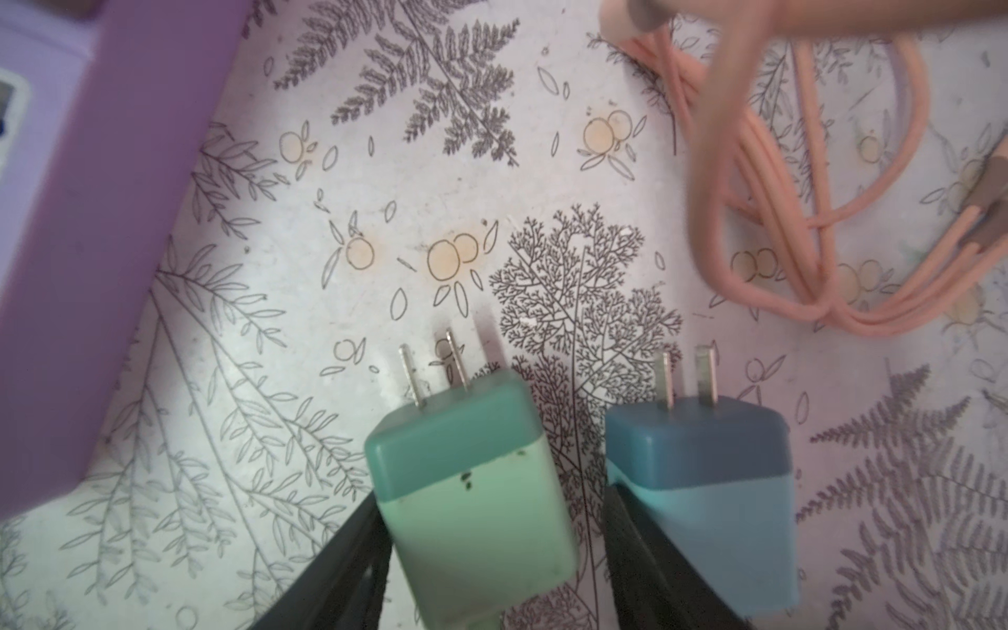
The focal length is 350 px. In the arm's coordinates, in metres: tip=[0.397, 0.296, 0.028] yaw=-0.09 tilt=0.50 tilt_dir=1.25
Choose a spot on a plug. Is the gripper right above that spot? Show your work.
Plug: at (460, 460)
Where the gripper would land: (493, 508)
Offset right in the image ≈ -0.010 m
Offset up in the image ≈ 0.018 m
Image right, in the arm's axes = (cos(yaw), sin(yaw)) = (cos(-0.09), sin(-0.09)) = (0.996, -0.090)
Image up, in the arm's axes = (-sin(yaw), cos(yaw)) = (0.090, 0.996)
Move = offset right · image right + offset up · image up = -0.010 · (0.996, -0.090) + 0.018 · (0.090, 0.996) = (-0.008, 0.019) m
Target = tip + move = (0.397, 0.296) + (-0.008, 0.019) = (0.389, 0.315) m
Length of the move = √((-0.008)² + 0.019²) = 0.021 m
Lined up (within 0.02 m)? 0.021 ≥ 0.02, so no
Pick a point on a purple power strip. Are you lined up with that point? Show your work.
Purple power strip: at (113, 82)
Where the gripper would land: (493, 508)
Offset right in the image ≈ -0.081 m
Offset up in the image ≈ 0.093 m
Image right, in the arm's axes = (cos(yaw), sin(yaw)) = (cos(-0.09), sin(-0.09)) = (0.996, -0.090)
Image up, in the arm's axes = (-sin(yaw), cos(yaw)) = (0.090, 0.996)
Move = offset right · image right + offset up · image up = -0.081 · (0.996, -0.090) + 0.093 · (0.090, 0.996) = (-0.072, 0.100) m
Target = tip + move = (0.397, 0.296) + (-0.072, 0.100) = (0.325, 0.396) m
Length of the move = √((-0.072)² + 0.100²) = 0.123 m
Lined up (within 0.02 m)? 0.123 ≥ 0.02, so no
